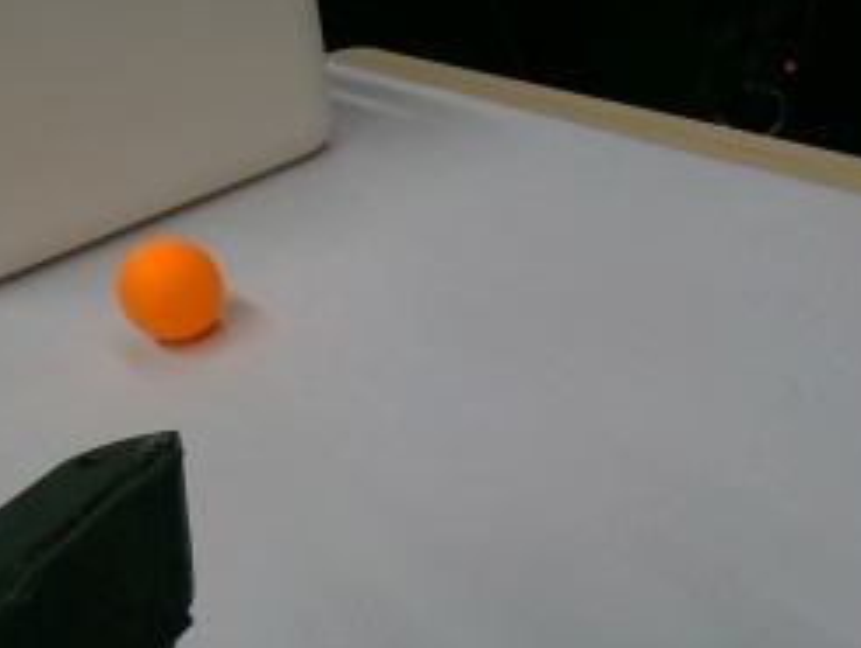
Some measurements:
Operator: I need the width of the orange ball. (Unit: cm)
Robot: Around 4.2 centimeters.
